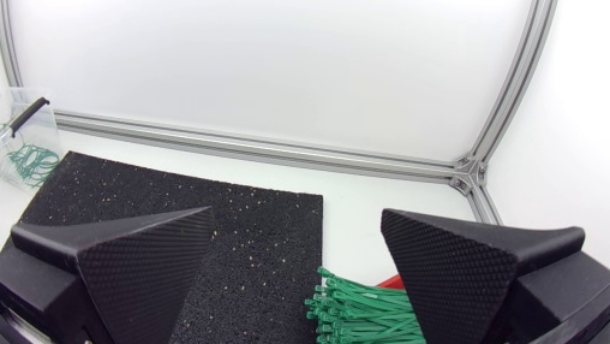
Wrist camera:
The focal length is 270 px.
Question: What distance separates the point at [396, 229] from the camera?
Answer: around 92 mm

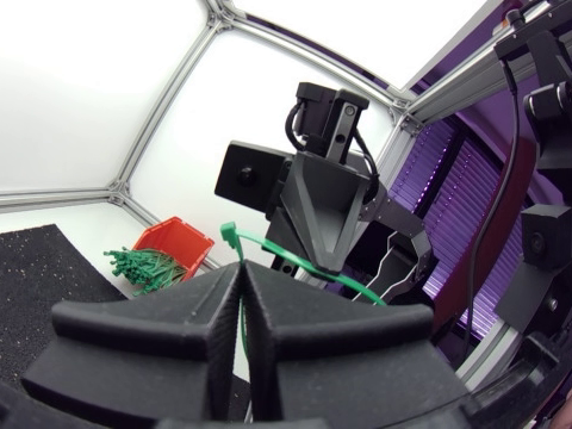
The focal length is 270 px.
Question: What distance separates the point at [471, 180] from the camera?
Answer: around 2415 mm

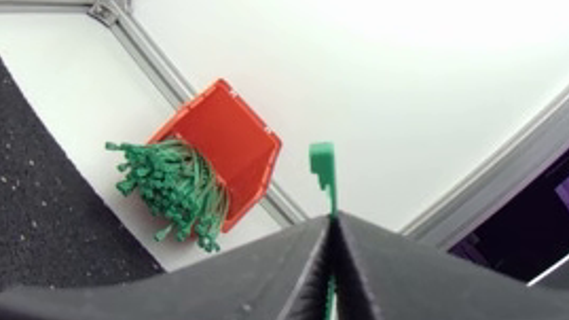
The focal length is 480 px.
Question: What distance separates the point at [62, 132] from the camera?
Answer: around 537 mm

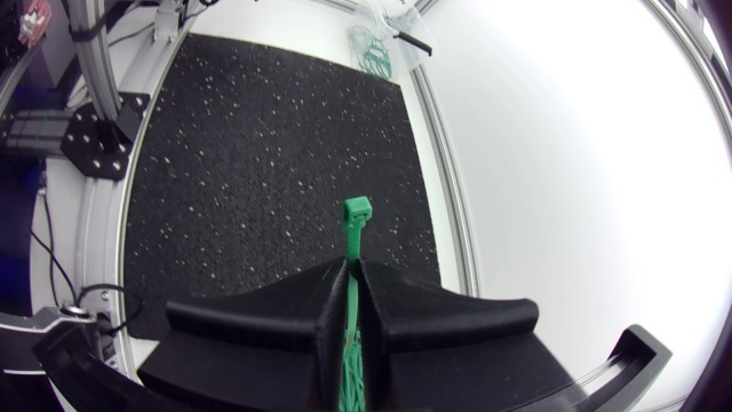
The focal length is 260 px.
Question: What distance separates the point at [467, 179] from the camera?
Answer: around 643 mm

